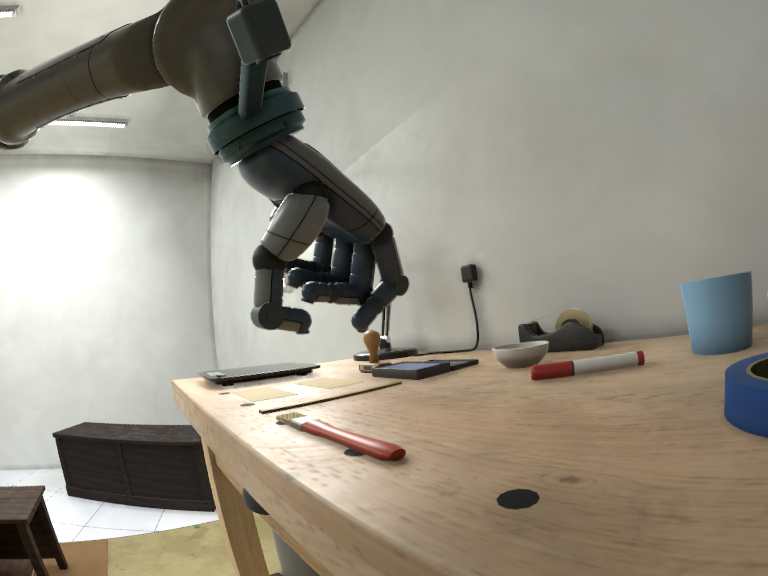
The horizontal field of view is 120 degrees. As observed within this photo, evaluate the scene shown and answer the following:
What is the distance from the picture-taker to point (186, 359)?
8.945 feet

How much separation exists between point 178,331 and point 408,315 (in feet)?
8.12

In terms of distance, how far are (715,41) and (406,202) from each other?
873 millimetres

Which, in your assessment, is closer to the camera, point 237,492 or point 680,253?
point 680,253

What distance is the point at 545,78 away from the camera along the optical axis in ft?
2.16

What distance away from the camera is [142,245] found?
102.54 inches

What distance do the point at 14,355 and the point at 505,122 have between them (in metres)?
3.41

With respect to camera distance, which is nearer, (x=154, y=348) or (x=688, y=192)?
(x=688, y=192)

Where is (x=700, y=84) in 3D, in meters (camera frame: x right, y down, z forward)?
(0.557, -0.358, 0.404)

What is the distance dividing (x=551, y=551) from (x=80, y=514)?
2442 millimetres

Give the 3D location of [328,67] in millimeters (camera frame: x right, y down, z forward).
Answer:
(-239, -949, 1376)

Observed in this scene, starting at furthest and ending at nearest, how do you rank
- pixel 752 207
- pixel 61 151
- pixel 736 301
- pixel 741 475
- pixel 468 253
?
pixel 61 151, pixel 468 253, pixel 752 207, pixel 736 301, pixel 741 475

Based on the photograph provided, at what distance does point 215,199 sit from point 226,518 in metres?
2.82

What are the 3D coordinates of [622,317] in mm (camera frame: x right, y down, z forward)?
(433, 54, 570)

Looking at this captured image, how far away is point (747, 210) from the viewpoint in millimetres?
376

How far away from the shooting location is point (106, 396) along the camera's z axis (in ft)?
7.35

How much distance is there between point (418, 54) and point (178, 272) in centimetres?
266.1

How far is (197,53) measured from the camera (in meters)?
0.16

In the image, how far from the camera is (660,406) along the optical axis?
7.78 inches

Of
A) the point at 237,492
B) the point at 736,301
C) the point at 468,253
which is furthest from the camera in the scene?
the point at 468,253

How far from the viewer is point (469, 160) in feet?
2.75

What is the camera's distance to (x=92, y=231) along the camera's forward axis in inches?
91.65
